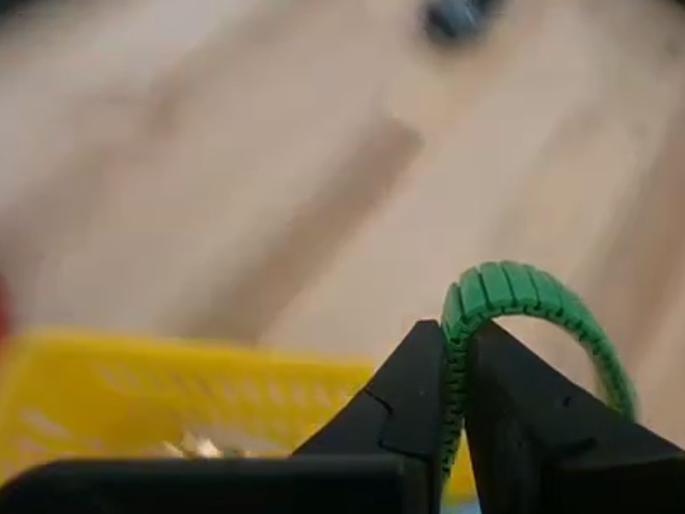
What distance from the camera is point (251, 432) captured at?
17.5cm

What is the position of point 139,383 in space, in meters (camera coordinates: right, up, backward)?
(-0.058, -0.036, -0.167)

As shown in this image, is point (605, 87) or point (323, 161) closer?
point (323, 161)

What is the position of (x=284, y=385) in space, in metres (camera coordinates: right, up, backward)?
(-0.016, -0.036, -0.160)

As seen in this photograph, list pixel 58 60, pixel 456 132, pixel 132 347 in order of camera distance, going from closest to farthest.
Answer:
pixel 132 347 → pixel 456 132 → pixel 58 60

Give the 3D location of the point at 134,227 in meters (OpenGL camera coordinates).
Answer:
(-0.088, 0.013, -0.246)

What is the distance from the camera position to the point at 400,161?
262 mm

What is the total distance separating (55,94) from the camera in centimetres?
28.6

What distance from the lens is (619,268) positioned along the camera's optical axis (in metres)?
0.231

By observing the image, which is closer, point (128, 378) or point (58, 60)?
point (128, 378)

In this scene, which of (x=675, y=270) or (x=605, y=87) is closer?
(x=675, y=270)

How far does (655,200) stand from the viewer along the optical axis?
24.9cm

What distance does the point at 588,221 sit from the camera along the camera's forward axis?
24.3 cm

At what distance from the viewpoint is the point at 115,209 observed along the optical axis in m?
0.251

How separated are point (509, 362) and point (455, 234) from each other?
0.164 meters

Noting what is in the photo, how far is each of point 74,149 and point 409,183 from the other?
0.510 feet

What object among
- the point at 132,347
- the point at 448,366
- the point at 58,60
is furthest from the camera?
the point at 58,60

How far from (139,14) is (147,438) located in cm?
23.7

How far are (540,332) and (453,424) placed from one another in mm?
137

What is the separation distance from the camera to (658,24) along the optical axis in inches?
12.33

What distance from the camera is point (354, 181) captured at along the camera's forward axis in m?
0.257

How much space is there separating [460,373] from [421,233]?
153mm

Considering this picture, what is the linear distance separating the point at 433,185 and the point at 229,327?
0.110 metres
